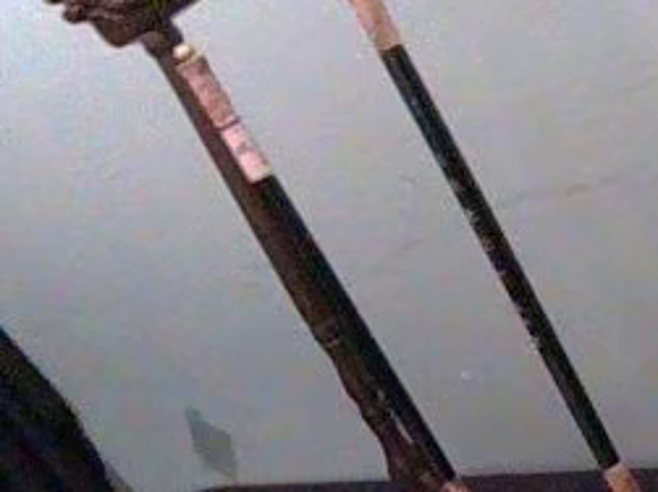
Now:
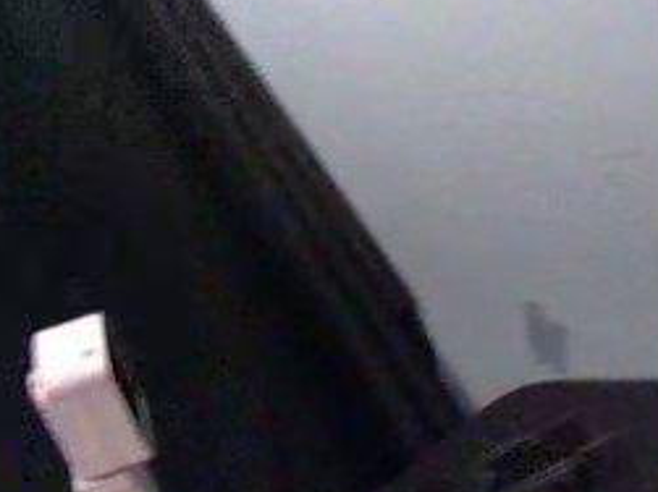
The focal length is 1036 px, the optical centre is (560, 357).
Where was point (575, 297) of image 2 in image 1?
[235, 404]
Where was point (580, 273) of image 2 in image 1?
[236, 381]
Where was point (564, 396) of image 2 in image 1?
out of view
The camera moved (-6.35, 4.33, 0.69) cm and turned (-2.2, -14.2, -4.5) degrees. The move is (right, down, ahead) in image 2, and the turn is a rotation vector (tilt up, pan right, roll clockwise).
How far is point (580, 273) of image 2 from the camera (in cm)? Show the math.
Match in image 1: (236, 381)
Lens distortion: small
With the camera's turn undone = (236, 381) rotated by (2.2, 14.2, 4.5) degrees = (503, 326)
Disparity in x = 503 - 580 = -77 px
Pixels from centre = 503 - 560 = -57 px
Depth = (focal length · move right - pixels from centre · move ahead) / disparity = (1036 · (-6.35) - (-57) · 0.69) / (-77) = (-6578.6 - (-39.33)) / (-77) = -6539.27 / (-77) = 84.9 cm
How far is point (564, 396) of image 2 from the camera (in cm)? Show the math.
Match in image 1: out of view, so can't triangulate
Depth by eye ≈ 90.9 cm
